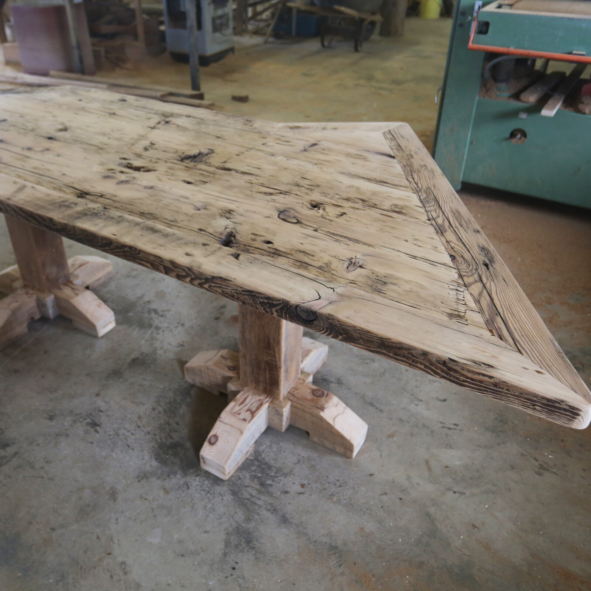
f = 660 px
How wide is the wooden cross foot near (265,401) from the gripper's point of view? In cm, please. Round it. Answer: 54 centimetres.
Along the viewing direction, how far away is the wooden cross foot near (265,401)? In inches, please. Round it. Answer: 75 inches.
